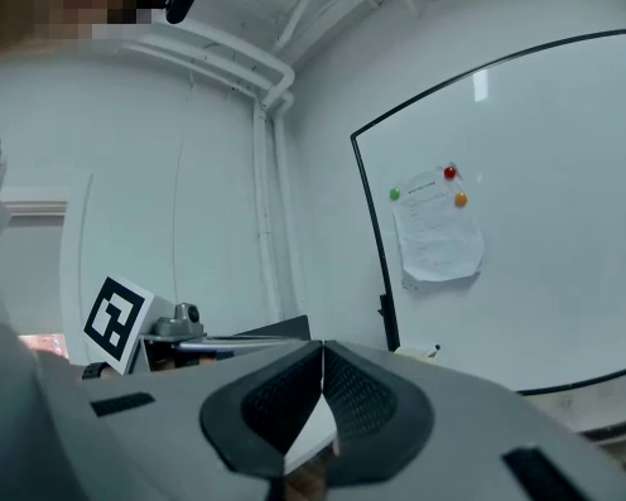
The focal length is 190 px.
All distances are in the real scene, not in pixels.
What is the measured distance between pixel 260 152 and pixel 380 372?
158.5 cm

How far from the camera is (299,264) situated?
1.351m

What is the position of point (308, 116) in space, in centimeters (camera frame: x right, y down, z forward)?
(-4.8, -126.0, 158.2)

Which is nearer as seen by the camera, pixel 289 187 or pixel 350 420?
pixel 350 420

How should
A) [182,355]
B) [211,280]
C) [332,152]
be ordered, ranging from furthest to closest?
[332,152] → [211,280] → [182,355]

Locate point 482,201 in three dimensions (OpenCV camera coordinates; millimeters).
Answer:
(405, -119, 356)

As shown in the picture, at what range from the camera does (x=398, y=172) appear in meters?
0.510

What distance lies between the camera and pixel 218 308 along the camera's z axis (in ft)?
3.172

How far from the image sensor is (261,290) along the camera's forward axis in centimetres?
115.9

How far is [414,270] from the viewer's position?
0.459 meters

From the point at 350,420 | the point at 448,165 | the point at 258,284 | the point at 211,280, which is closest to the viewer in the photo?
the point at 350,420

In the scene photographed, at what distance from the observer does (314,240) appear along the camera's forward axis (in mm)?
1516

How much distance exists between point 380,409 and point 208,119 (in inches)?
66.61

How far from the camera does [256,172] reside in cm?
130.7

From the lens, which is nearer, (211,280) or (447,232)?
(447,232)

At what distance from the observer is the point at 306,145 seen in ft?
5.265

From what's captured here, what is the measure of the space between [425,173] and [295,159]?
138.9 centimetres

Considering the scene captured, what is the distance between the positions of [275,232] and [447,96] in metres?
1.185

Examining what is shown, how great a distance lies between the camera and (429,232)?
0.448 m

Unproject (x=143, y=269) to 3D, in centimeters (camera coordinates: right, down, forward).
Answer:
(-83.5, 9.2, 76.0)

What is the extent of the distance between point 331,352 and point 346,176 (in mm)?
1368

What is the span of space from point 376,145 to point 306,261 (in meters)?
0.994

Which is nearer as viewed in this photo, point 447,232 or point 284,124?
point 447,232
